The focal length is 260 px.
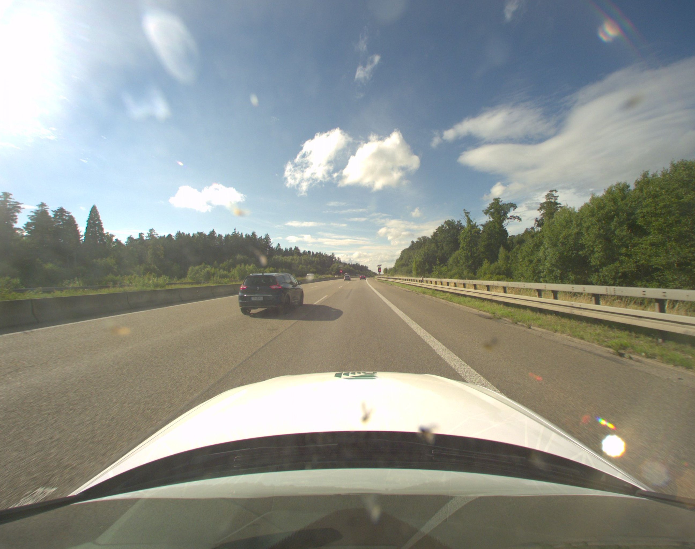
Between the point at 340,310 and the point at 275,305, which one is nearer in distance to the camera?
the point at 275,305

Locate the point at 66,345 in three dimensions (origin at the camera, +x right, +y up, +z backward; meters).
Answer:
(-6.43, -1.61, -5.85)

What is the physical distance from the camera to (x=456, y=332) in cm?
676

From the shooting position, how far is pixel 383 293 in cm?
2105

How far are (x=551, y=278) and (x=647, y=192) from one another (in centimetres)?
920

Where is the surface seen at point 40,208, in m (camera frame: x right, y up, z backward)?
(-76.37, 15.70, -63.76)

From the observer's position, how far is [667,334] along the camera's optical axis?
17.1ft

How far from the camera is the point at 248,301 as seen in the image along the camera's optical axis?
811 cm

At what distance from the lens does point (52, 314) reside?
916 cm

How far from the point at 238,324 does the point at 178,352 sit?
286 centimetres

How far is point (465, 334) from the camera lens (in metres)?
6.43

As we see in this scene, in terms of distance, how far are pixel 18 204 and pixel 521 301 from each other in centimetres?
9227

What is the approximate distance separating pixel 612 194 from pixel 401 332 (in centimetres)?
2920

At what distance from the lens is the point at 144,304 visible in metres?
13.1

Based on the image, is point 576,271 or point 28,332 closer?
point 28,332

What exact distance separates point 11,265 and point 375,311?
7385cm

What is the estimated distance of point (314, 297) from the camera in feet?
60.3

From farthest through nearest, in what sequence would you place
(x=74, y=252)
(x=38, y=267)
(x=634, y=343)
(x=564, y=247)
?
(x=74, y=252) → (x=38, y=267) → (x=564, y=247) → (x=634, y=343)

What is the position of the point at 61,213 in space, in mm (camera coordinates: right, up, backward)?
(-81619, 16558, -72987)

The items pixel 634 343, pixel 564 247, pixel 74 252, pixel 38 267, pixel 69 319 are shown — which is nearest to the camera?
pixel 634 343

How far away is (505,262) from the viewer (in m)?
65.1

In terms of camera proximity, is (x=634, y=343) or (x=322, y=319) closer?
(x=634, y=343)

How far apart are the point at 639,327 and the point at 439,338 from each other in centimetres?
419
